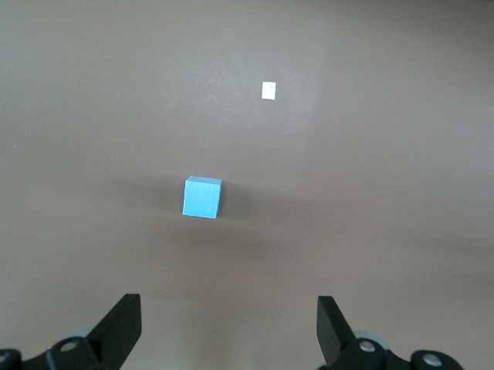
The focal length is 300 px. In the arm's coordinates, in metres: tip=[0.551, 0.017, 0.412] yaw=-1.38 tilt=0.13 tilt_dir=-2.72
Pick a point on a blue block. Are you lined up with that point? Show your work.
Blue block: at (203, 190)
Spot straight below the gripper: (236, 174)
Error right in the image ≈ -0.058 m
Error up in the image ≈ -0.017 m
Image right, in the arm's axes = (cos(yaw), sin(yaw)) = (cos(-1.38), sin(-1.38)) = (0.190, -0.982)
Image up, in the arm's axes = (-sin(yaw), cos(yaw)) = (0.982, 0.190)
Move = error right × image right + error up × image up = -0.058 × (0.190, -0.982) + (-0.017) × (0.982, 0.190) = (-0.028, 0.054) m
New position = tip + move = (0.551, 0.017) + (-0.028, 0.054) = (0.523, 0.071) m
Distance to move = √((-0.028)² + 0.054²) = 0.061 m
Lined up (within 0.02 m)? 0.061 ≥ 0.02, so no
